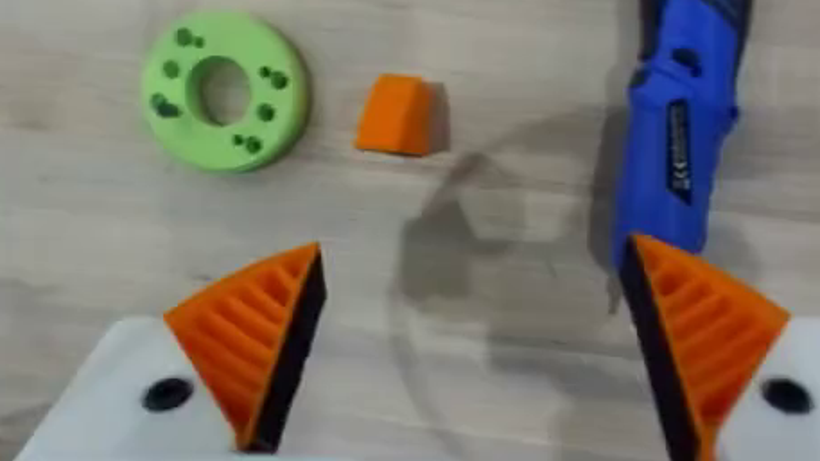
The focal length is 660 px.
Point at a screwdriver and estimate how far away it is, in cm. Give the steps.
Location: (688, 85)
Edges: (631, 80), (734, 94)
Size in the image = √((734 − 631)² + (94 − 80)²) = 104 px
True size ≈ 5.0 cm
Distance from the camera = focal length × true size ÷ size in the image = 660 × 5.0 ÷ 104 = 31.7 cm
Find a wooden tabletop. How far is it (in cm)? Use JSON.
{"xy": [22, 246], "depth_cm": 39.5}
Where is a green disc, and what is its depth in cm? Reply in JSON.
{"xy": [221, 90], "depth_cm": 37.6}
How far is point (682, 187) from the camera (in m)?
0.32
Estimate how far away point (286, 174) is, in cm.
37.9
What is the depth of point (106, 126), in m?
0.39
